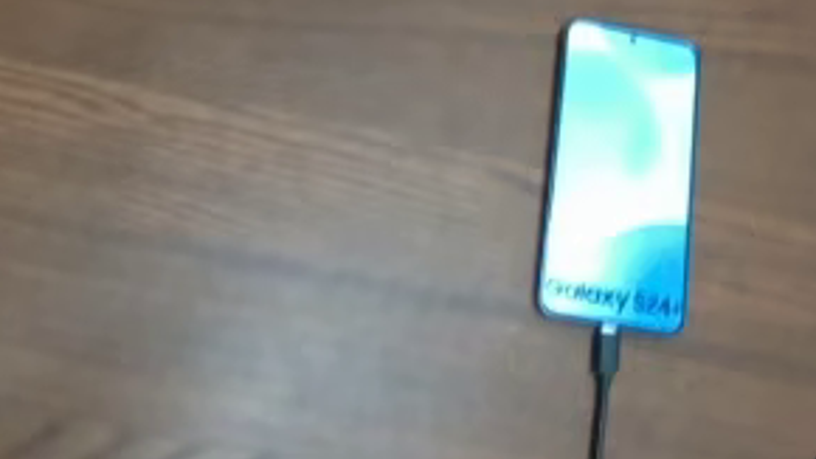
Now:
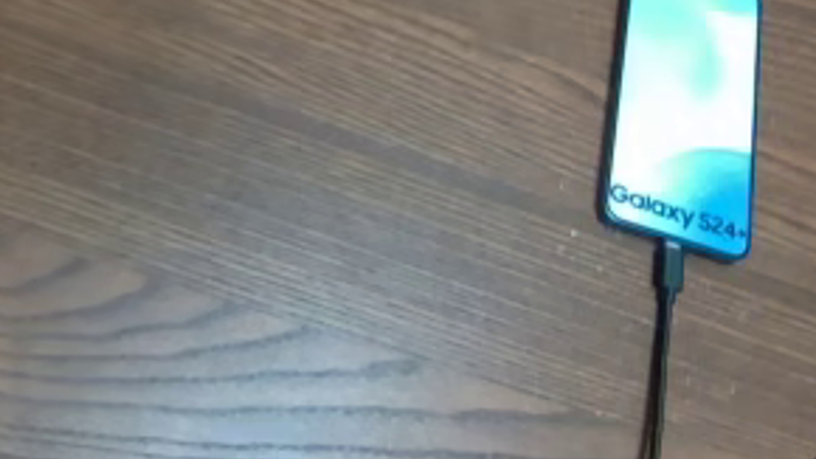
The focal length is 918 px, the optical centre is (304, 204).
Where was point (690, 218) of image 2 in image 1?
[625, 300]
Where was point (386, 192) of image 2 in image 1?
[331, 316]
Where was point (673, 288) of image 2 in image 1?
[609, 372]
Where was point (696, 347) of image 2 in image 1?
[633, 424]
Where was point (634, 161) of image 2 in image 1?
[569, 251]
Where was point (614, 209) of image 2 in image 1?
[550, 303]
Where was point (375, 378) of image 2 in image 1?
out of view
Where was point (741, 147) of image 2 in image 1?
[676, 219]
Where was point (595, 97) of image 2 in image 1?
[531, 186]
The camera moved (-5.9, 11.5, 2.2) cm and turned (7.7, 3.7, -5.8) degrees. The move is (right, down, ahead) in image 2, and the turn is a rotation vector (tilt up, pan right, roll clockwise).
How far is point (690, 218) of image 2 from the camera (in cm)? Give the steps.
Same point in image 1: (625, 300)
Lens distortion: small
Corrected for the turn = (625, 300) rotated by (-7.7, -3.7, 5.8) degrees = (550, 453)
Shift in y = 453 - 218 = 235 px
Pixels from centre = 453 - 204 = 249 px
Depth = (focal length * move down - pixels from centre * move ahead) / shift = (918 * 11.5 - 249 * 2.2) / 235 = (10557 - 547.8) / 235 = 10009.2 / 235 = 42.6 cm
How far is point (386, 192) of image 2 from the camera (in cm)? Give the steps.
Same point in image 1: (331, 316)
Lens distortion: small
Corrected for the turn = (331, 316) rotated by (-7.7, -3.7, 5.8) degrees = (254, 443)
Shift in y = 443 - 192 = 251 px
Pixels from centre = 443 - 204 = 239 px
Depth = (focal length * move down - pixels from centre * move ahead) / shift = (918 * 11.5 - 239 * 2.2) / 251 = (10557 - 525.8) / 251 = 10031.2 / 251 = 40.0 cm
